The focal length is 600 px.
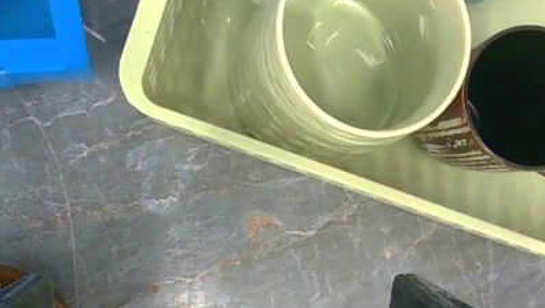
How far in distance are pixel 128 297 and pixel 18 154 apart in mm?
99

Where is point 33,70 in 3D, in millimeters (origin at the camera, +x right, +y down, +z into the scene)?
(-108, -37, 266)

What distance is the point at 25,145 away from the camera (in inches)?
12.42

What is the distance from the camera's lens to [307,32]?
13.67 inches

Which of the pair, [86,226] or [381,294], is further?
[381,294]

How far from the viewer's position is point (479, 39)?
37.5 cm

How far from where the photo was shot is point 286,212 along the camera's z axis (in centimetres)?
34.5

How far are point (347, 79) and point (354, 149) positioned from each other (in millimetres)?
79

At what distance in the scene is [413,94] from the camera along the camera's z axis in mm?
315

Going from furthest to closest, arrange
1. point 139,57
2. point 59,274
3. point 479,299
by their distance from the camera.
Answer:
point 479,299, point 59,274, point 139,57

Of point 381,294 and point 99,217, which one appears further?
point 381,294

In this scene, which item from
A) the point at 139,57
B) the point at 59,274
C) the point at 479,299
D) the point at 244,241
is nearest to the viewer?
the point at 139,57

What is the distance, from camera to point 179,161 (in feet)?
1.09

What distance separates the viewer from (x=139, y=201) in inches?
12.87

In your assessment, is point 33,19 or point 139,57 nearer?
point 139,57

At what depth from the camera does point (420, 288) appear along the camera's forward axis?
0.13 metres

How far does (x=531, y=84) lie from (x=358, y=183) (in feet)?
0.38

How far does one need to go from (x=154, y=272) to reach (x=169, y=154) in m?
0.07

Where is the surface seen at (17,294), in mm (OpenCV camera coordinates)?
(-53, 29, 118)

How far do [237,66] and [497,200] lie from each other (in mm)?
179

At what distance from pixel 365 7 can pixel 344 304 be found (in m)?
0.17

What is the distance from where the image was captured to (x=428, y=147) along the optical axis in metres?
0.34

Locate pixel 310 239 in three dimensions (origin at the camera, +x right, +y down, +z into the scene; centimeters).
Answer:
(2.2, 5.1, 34.7)
